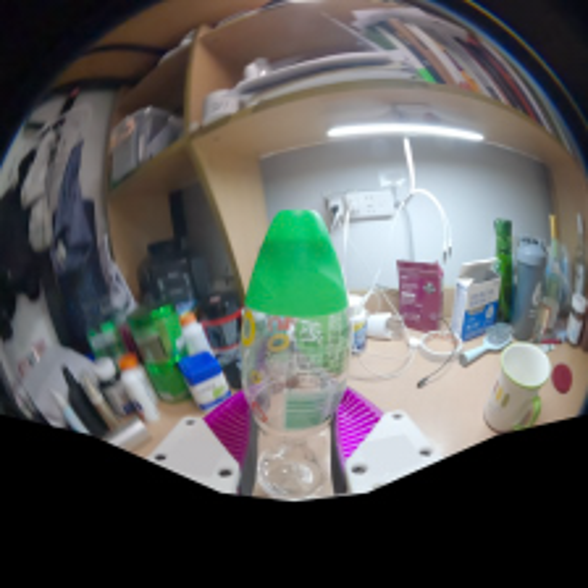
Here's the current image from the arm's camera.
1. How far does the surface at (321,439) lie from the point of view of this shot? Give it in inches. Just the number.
9
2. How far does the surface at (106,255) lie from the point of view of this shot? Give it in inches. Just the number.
18
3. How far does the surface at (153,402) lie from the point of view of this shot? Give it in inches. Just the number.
12
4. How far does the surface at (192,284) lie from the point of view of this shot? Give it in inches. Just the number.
21
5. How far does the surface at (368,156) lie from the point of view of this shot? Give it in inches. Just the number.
21
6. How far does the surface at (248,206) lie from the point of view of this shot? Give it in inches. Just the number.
19
